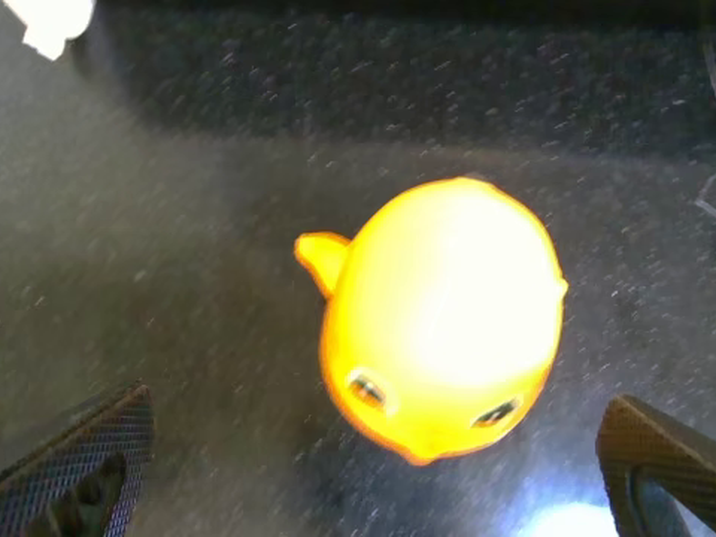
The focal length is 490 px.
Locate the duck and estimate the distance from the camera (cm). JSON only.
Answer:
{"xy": [445, 336], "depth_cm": 10.2}

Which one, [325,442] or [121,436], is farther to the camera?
[325,442]

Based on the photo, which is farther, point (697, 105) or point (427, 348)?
point (697, 105)

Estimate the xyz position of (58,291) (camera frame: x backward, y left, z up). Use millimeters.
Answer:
(-249, 156, -12)

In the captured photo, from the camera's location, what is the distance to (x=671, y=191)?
252mm

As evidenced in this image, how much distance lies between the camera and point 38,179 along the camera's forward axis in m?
0.267

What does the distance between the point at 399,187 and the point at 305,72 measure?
0.090 meters

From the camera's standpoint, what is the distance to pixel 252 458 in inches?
8.84

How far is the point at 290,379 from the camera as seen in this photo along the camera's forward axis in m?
0.234

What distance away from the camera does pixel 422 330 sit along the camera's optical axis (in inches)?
4.04

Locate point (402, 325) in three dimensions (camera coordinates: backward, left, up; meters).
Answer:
(-0.103, -0.009, -0.012)

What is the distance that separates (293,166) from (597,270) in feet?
0.546

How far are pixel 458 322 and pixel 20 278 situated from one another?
250 millimetres

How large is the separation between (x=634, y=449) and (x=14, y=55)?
367 millimetres

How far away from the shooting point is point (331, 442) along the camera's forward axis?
0.226 metres

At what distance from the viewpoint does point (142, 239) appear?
0.255 metres

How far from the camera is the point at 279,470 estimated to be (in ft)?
0.732

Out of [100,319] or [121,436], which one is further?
[100,319]
